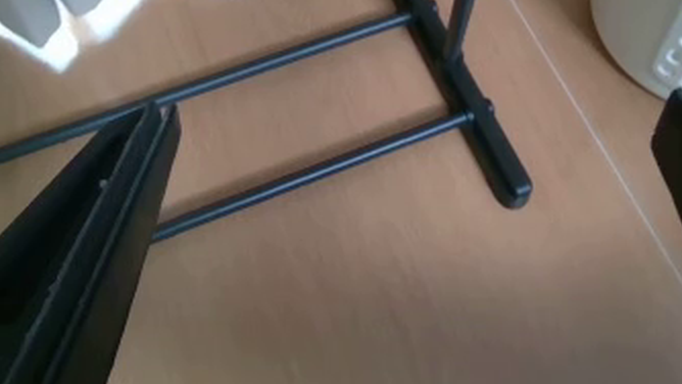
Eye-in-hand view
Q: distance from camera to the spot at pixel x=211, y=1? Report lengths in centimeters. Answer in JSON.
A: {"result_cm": 90.7}
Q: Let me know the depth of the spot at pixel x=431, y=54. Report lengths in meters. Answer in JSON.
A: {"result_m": 0.860}
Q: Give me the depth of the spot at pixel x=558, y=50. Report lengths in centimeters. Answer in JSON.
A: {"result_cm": 87.7}
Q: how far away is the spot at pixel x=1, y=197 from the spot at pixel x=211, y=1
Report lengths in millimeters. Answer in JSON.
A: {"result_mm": 365}
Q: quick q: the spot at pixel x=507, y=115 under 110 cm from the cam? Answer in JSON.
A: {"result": true}
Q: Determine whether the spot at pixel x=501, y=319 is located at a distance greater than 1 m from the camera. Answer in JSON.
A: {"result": false}
